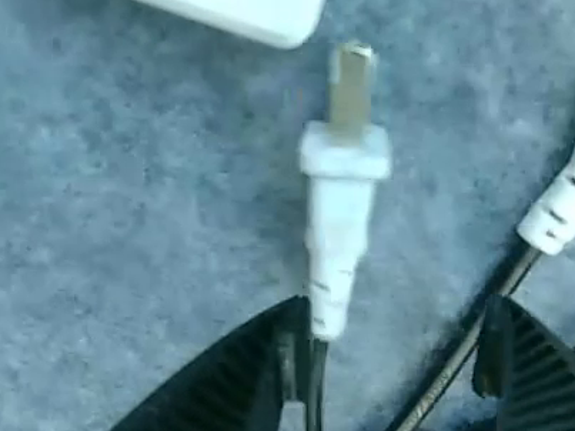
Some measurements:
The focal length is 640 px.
Question: What's the depth to the white two-prong plug at column 331, row 203?
Answer: Roughly 4.6 inches from the viewpoint.

Question: how far apart the white two-prong plug at column 331, row 203 and the grey carpet at column 63, row 144
Answer: 2.0 inches or so.

Question: I'd like the distance from the camera to point column 69, row 294.
Answer: That's 5.5 inches.

Question: How far away from the viewer does the grey carpet at column 63, row 144 sit?
Answer: About 5.0 inches.

